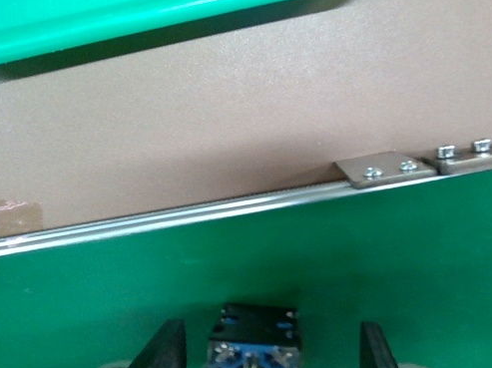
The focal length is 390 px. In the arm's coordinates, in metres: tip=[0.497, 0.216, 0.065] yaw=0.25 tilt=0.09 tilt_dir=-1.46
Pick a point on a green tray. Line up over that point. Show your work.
Green tray: pixel (42, 4)
Where the gripper would land: (275, 338)
Gap right in the picture ~ -0.122 m
Gap up in the picture ~ 0.151 m
Picture right, in the arm's axes = (cos(yaw), sin(yaw)) = (cos(0.25), sin(0.25)) = (0.969, 0.247)
Picture up, in the arm's axes = (-sin(yaw), cos(yaw)) = (-0.247, 0.969)
Move = gap right * picture right + gap up * picture up = -0.122 * (0.969, 0.247) + 0.151 * (-0.247, 0.969) = (-0.156, 0.116) m
New position = tip + move = (0.497, 0.216) + (-0.156, 0.116) = (0.341, 0.332) m
Length of the move = sqrt((-0.156)**2 + 0.116**2) = 0.194 m
Already lined up (within 0.02 m)? 0.194 >= 0.02, so no
